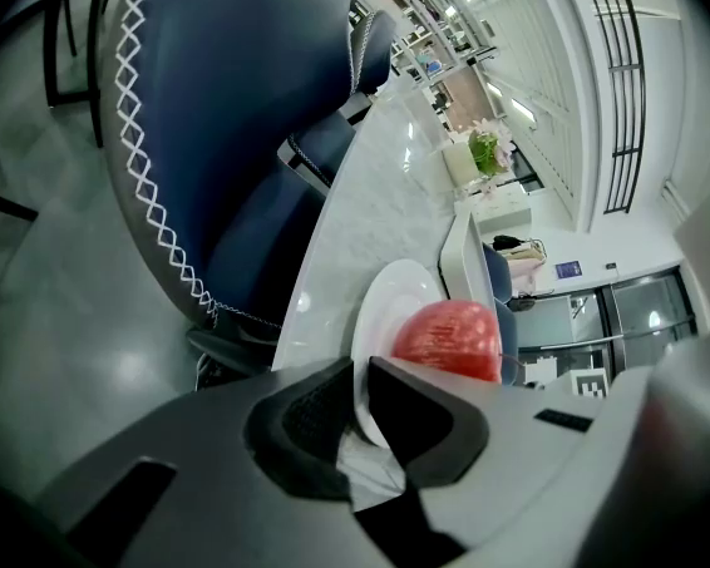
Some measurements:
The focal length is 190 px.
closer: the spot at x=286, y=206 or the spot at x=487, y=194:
The spot at x=286, y=206
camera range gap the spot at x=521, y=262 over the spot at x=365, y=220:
2.32 m
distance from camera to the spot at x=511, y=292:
0.82 m
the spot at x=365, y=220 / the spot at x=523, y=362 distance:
3.98 m
